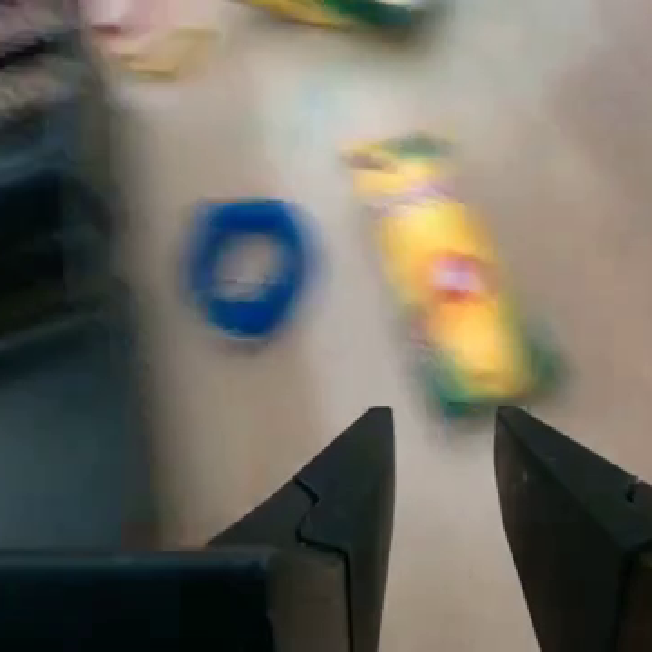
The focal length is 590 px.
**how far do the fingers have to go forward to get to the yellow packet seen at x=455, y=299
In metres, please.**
0.062 m

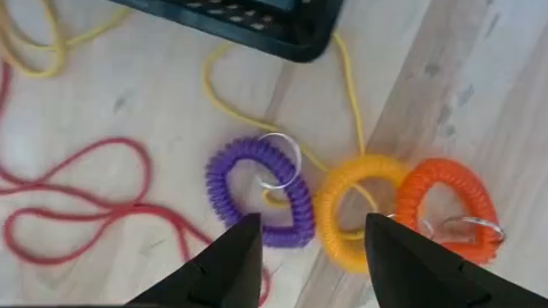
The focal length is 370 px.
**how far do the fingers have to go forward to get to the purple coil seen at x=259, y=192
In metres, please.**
0.063 m

